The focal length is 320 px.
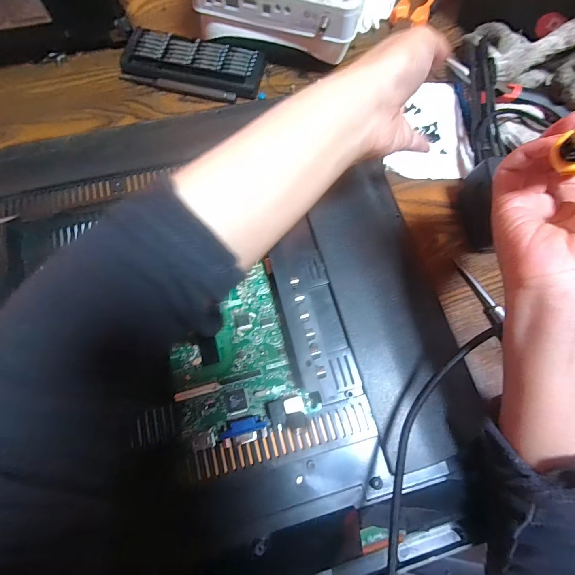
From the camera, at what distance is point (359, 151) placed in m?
0.188

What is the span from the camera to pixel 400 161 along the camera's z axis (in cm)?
34.4

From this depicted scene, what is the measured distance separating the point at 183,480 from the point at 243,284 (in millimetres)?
142

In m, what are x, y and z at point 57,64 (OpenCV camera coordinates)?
(-0.260, -0.252, 0.363)

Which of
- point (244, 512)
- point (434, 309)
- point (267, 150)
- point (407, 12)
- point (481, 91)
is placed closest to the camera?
point (267, 150)

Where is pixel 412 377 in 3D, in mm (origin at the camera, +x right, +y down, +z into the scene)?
(92, 67, 238)

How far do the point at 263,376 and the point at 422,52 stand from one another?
22.5 cm

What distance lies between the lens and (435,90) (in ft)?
1.223

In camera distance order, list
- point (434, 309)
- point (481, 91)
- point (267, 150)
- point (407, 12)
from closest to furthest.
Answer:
1. point (267, 150)
2. point (434, 309)
3. point (481, 91)
4. point (407, 12)

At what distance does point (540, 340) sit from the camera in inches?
6.63

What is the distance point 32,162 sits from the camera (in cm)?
29.9

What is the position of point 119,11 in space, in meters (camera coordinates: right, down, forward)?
(-0.181, -0.296, 0.344)

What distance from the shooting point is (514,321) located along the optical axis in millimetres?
177

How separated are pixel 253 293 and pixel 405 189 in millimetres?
203

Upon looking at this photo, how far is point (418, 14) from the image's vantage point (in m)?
0.386

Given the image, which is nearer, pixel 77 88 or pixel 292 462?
pixel 292 462

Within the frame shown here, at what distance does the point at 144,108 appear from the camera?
1.174ft

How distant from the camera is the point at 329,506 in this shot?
21.5 cm

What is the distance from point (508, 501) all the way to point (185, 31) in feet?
1.748

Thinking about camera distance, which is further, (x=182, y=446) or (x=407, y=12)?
(x=407, y=12)

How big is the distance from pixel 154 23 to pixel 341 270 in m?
0.378

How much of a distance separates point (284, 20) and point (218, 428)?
1.264ft

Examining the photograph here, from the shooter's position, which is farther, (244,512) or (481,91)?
(481,91)
